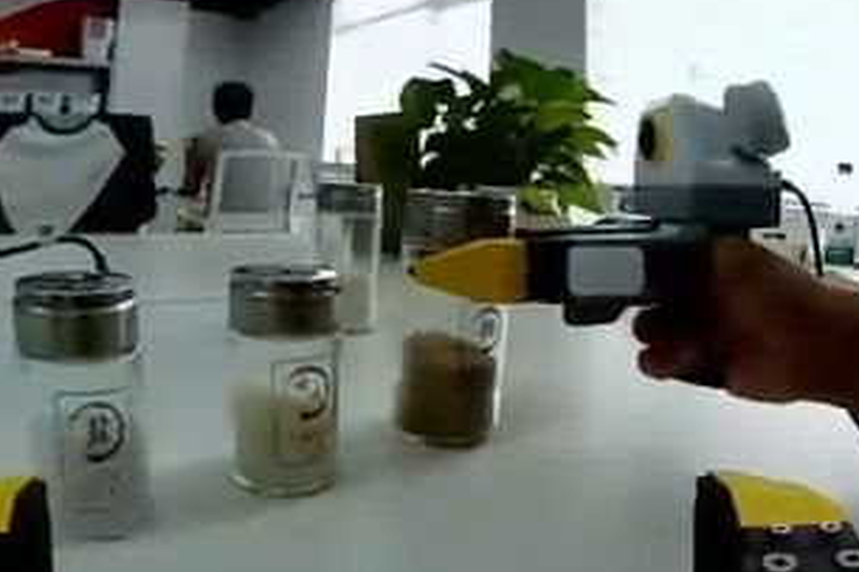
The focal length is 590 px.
<question>Not the length, the width: how wide is the seasoning bottle at (280, 305)?
(A) 0.054 m
(B) 0.027 m
(C) 0.038 m</question>
<answer>(C) 0.038 m</answer>
<question>the depth at the seasoning bottle at (280, 305)?
(A) 0.211 m
(B) 0.130 m
(C) 0.344 m</question>
<answer>(A) 0.211 m</answer>
<question>Not the pixel distance, the real one: how far is the potted green plant at (516, 128) from the seasoning bottle at (280, 305)?
(A) 0.776 m
(B) 0.497 m</question>
<answer>(A) 0.776 m</answer>
